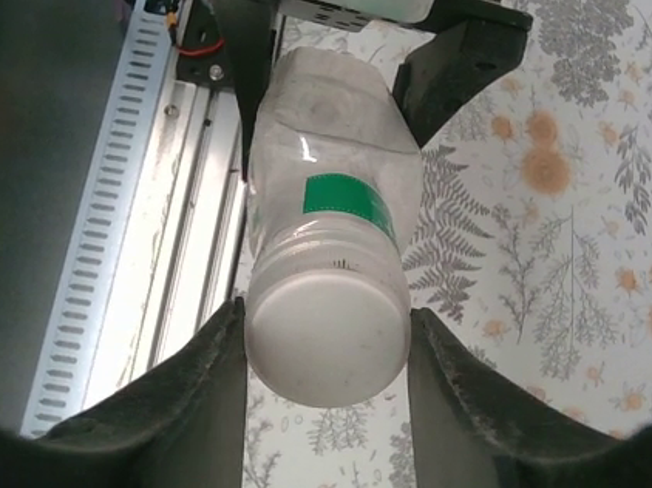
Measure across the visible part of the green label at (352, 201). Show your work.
Real size ~ 2.5 cm
Edges: (306, 187), (388, 213)
Apparent size = sqrt((388 - 306)**2 + (213 - 187)**2) = 86 px
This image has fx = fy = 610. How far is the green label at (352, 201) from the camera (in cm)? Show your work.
Depth = focal length * real size / apparent size = 610 * 2.5 / 86 = 17.7 cm
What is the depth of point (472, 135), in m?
0.550
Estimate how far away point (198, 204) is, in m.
0.503
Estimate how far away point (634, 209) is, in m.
0.554
